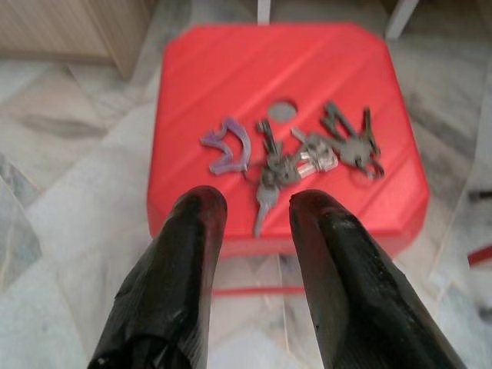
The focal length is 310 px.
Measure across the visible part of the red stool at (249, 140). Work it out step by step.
Actual size ≈ 25.3 cm
Edges: (154, 140), (413, 140)
Size in pixels = 413 − 154 = 259 px
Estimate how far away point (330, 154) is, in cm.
28.5
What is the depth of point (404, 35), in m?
0.961
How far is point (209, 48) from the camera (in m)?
0.352
